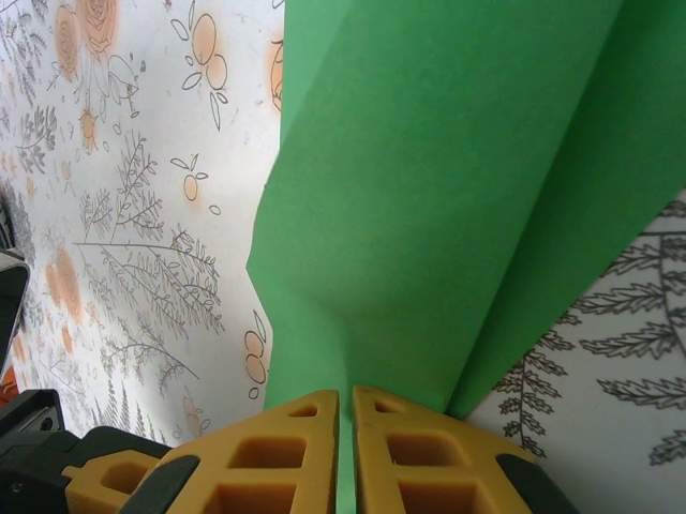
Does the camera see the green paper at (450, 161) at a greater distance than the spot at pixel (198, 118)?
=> No
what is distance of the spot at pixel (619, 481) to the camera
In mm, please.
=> 61 mm
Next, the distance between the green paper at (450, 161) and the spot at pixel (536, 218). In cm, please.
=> 1.6 cm
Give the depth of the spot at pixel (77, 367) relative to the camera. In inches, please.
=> 11.2 in
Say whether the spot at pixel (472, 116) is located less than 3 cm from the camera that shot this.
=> No
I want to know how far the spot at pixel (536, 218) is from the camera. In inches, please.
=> 2.5 in
